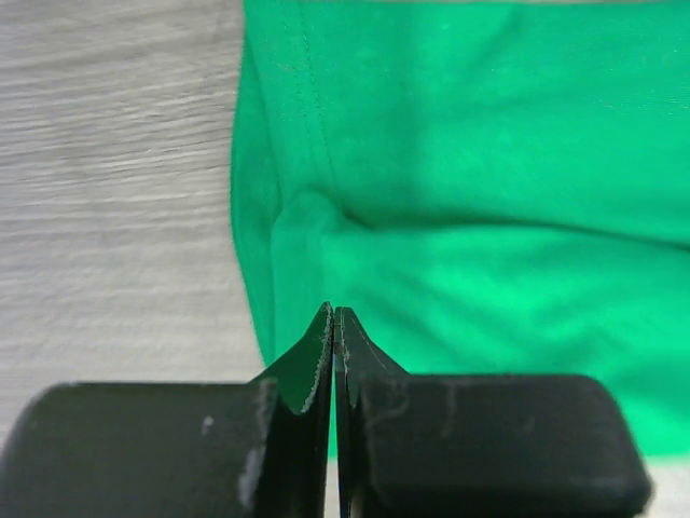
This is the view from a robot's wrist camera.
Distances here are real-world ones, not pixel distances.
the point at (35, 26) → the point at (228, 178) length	3.8 inches
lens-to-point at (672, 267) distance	6.3 inches
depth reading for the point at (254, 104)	6.5 inches
